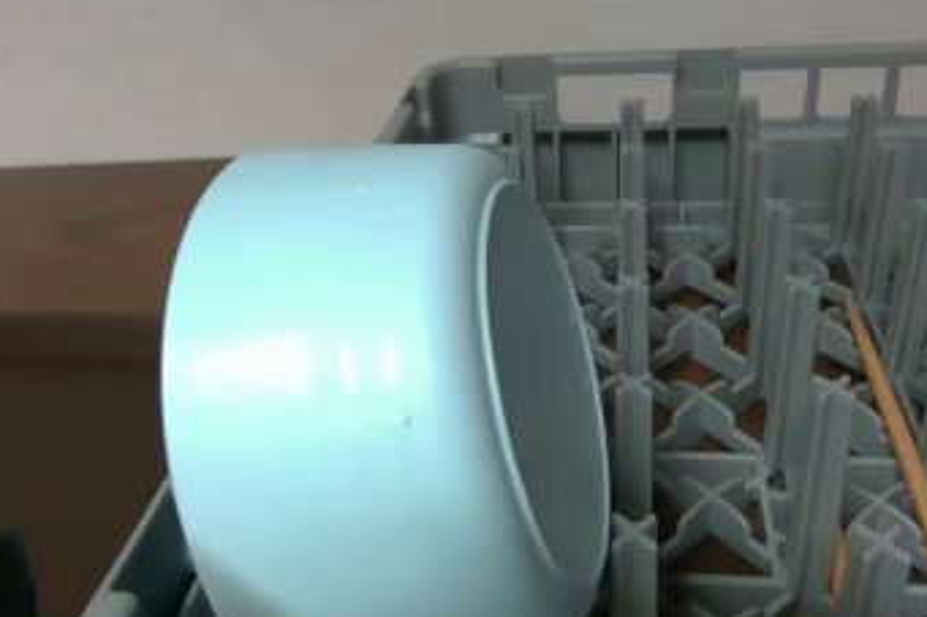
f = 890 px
Measured sideways from the fingers, the position of the white bowl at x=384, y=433 is seventeen millimetres to the left.
Along where the gripper points, the separation between its tips and the white bowl is forty millimetres.
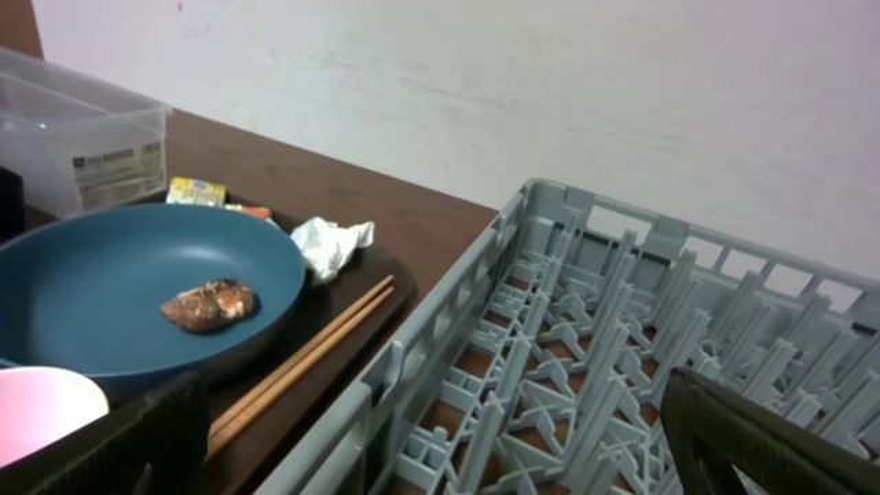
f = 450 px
Measured sideways from the fingers, the position of the brown food scrap is one hundred sixty-four millimetres to the left.
Along where the gripper points, the separation between its tips and the brown food scrap is one hundred ninety-five millimetres.
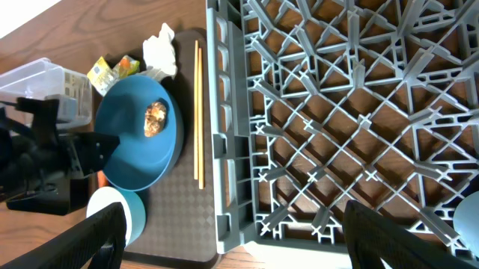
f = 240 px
Measured sideways from the fingers, the position of the brown food scrap is one hundred forty-eight millimetres to the left.
Along where the gripper points, the separation between its tips and the brown food scrap is three hundred thirty-two millimetres.
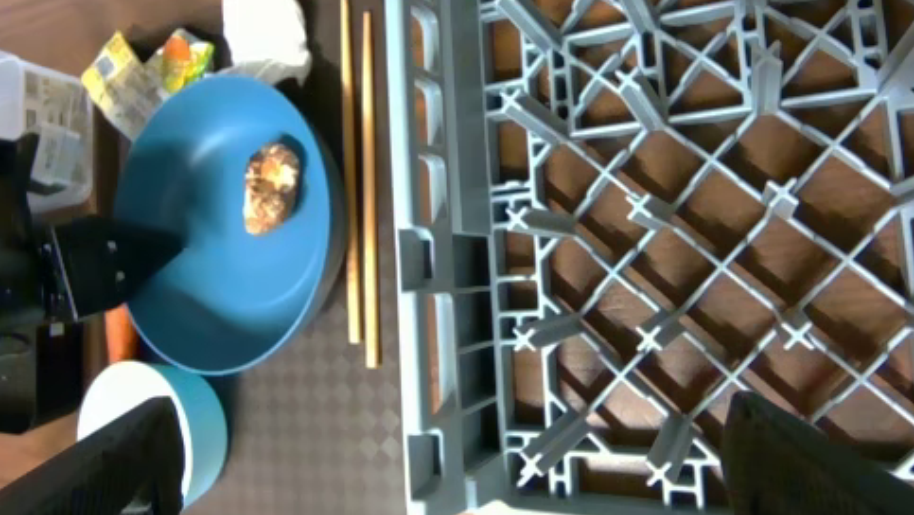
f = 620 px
Measured sideways from the fingers, the position of the brown food scrap at x=273, y=165 is one hundred thirty millimetres to the left.
Along where the gripper points, the separation between its tips and the brown food scrap at x=273, y=165 is three hundred twenty-six millimetres.
